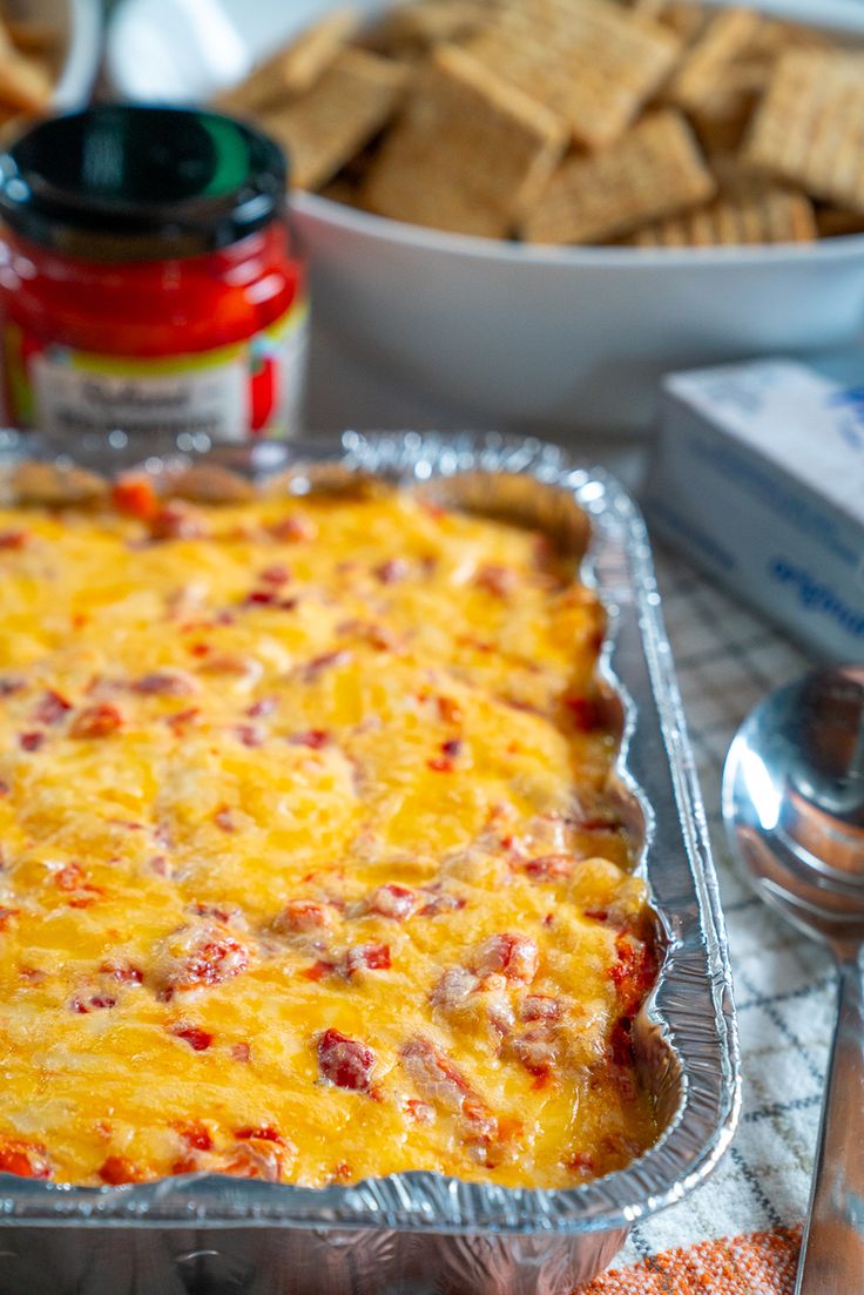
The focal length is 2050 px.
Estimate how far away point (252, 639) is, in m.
0.428
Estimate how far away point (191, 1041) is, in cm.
35.3
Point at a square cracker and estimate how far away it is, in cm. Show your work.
Pixel: (464, 152)
Edge pixels: (371, 209), (534, 102)
Apparent size = √((534 - 371)² + (209 - 102)²) = 195 px
Real size ≈ 5.0 cm
Distance = focal length · real size / apparent size = 2050 · 5.0 / 195 = 52.6 cm
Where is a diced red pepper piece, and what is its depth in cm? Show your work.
Pixel: (449, 1086)
Edge pixels: (407, 1043), (493, 1137)
Apparent size = √((493 - 407)² + (1137 - 1043)²) = 127 px
Real size ≈ 2.2 cm
Distance = focal length · real size / apparent size = 2050 · 2.2 / 127 = 35.5 cm
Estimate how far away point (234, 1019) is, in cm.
35.7
